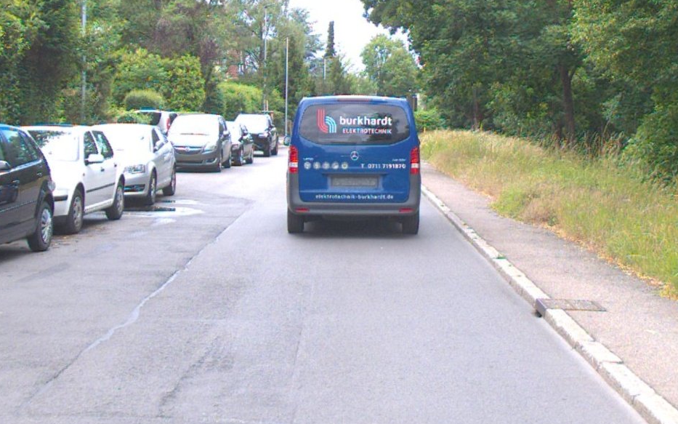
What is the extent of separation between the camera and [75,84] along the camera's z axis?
108ft

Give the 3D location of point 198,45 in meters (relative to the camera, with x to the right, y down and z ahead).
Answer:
(-7.76, -8.78, 64.67)

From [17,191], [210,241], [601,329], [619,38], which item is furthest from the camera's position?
[619,38]

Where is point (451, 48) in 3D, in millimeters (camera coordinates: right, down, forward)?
(3366, -4660, 34770)

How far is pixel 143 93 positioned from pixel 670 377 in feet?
148

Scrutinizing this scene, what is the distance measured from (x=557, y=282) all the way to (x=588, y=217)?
193 inches

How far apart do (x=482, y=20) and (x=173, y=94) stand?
3093 centimetres

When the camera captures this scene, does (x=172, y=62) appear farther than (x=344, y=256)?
Yes

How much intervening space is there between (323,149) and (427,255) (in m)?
2.37

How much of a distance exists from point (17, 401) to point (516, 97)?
35.0m

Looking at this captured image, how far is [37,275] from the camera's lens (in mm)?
11587

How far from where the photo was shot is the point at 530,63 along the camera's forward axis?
113 ft

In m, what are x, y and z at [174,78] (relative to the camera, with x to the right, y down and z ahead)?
(-8.79, -6.76, 62.61)

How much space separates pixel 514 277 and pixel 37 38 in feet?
50.6

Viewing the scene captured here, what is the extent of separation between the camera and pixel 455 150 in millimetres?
39642

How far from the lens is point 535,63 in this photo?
34218 millimetres

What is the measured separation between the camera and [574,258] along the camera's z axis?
13.1 meters

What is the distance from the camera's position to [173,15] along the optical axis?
204ft

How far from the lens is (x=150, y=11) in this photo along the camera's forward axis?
2532 inches

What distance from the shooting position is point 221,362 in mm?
7601

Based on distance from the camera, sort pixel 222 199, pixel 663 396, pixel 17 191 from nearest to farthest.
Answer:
pixel 663 396
pixel 17 191
pixel 222 199

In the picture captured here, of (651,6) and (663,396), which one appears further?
(651,6)
